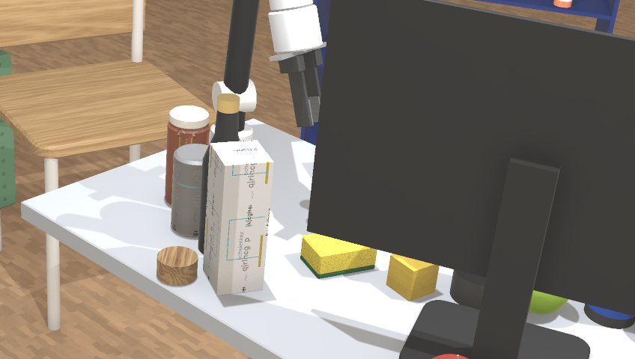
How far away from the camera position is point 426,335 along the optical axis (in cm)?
133.2

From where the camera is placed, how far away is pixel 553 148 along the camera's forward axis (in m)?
1.182

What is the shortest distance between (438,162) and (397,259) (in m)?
0.227

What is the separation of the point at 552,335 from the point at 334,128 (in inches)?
15.66

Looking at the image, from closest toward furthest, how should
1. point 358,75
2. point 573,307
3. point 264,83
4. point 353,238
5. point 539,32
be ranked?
1. point 539,32
2. point 358,75
3. point 353,238
4. point 573,307
5. point 264,83

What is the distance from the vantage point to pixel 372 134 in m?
1.250

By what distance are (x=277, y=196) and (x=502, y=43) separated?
59.3 centimetres

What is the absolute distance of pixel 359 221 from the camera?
51.32 inches

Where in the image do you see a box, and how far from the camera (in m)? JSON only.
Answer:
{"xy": [237, 216], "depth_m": 1.340}

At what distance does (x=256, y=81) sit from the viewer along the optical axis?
3.872 m

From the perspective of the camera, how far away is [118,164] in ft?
10.363

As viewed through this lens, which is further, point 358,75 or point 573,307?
point 573,307

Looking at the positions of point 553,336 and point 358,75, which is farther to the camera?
point 553,336

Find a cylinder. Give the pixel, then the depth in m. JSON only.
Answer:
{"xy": [177, 265], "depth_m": 1.387}

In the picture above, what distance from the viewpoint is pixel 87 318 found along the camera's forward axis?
2.437 meters

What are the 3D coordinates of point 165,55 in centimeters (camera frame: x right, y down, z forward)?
(-58.1, -47.2, 401.6)

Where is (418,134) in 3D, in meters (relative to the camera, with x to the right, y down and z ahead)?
(0.118, -0.053, 1.230)

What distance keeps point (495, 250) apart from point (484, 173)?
90mm

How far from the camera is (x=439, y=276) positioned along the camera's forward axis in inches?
58.42
